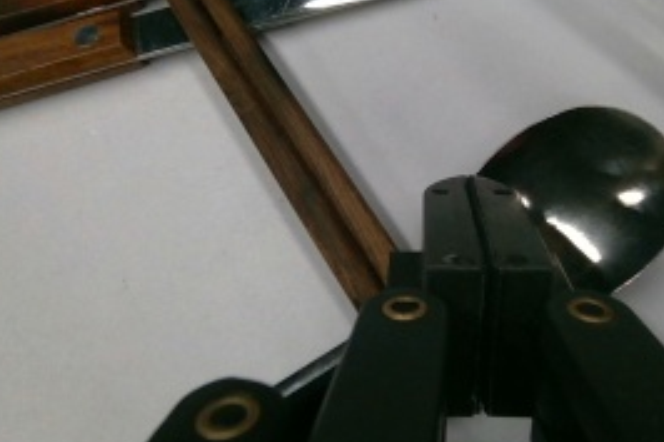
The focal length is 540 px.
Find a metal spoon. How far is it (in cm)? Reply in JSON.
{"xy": [590, 166], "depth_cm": 10.1}
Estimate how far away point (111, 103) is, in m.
0.131
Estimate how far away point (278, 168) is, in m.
0.109
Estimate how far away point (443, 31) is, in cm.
13.4
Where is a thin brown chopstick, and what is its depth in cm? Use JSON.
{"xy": [355, 270], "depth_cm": 9.5}
